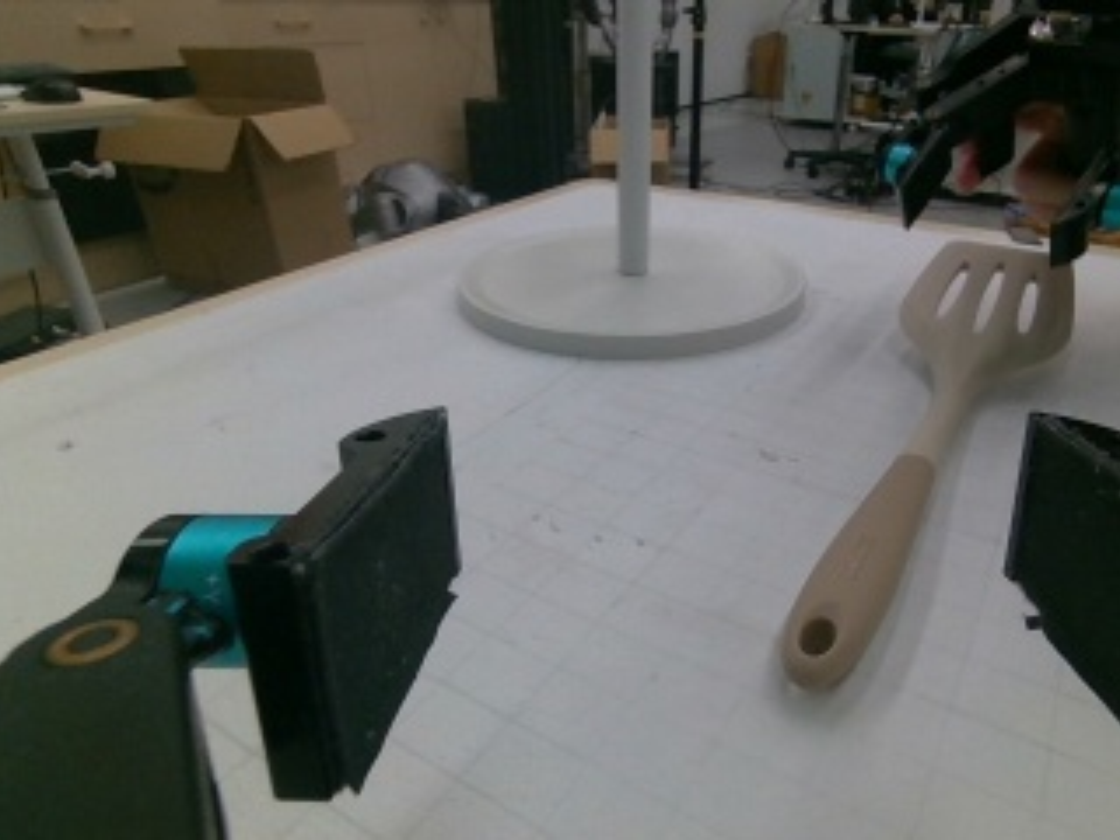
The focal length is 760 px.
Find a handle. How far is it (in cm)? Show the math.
Position in the image: (845, 596)
Edges: (826, 552), (893, 589)
Apparent span = sqrt((893 - 826)**2 + (589 - 552)**2) = 77 px
Actual span ~ 2.1 cm
Depth = focal length * actual span / apparent span = 760 * 2.1 / 77 = 20.7 cm
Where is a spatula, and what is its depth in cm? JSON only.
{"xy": [988, 302], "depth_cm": 39.5}
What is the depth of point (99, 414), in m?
0.330
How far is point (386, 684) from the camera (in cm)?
8.0
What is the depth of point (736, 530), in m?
0.260
